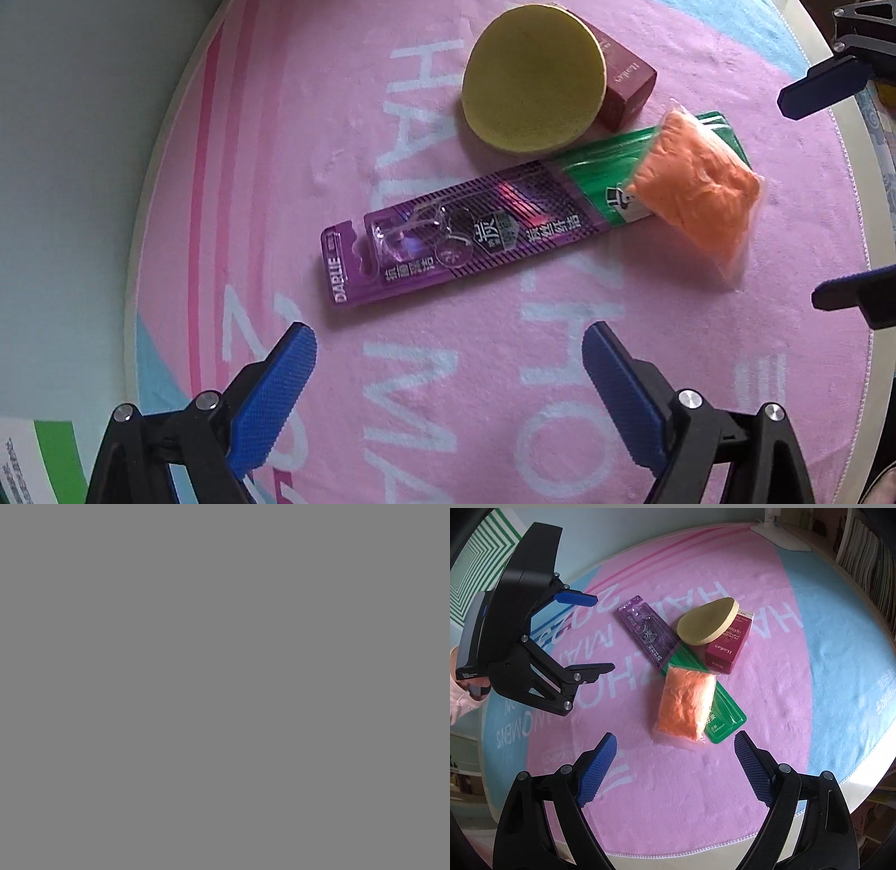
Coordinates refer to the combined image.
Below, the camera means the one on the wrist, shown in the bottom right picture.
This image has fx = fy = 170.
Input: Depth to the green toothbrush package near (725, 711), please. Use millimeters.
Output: The green toothbrush package near (725, 711) sits about 160 mm away.
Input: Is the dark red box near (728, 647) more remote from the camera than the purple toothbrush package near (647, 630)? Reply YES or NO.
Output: NO
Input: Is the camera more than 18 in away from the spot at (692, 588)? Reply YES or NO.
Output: NO
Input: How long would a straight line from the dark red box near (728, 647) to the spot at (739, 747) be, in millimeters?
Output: approx 92 mm
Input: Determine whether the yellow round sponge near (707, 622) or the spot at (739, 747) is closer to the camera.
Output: The spot at (739, 747) is nearer the lens.
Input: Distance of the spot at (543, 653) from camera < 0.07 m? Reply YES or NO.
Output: NO
